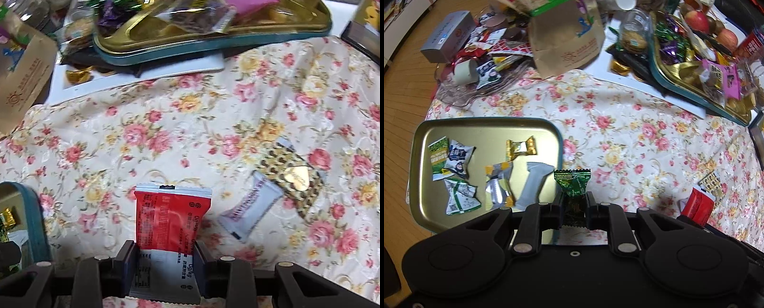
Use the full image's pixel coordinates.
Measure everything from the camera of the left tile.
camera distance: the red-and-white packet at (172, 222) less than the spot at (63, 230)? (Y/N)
Y
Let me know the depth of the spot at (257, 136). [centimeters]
27.2
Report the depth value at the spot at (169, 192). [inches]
5.3
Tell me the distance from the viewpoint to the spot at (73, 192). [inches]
11.2
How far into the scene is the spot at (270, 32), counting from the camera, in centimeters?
27.4
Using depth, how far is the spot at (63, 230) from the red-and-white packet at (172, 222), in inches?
8.0
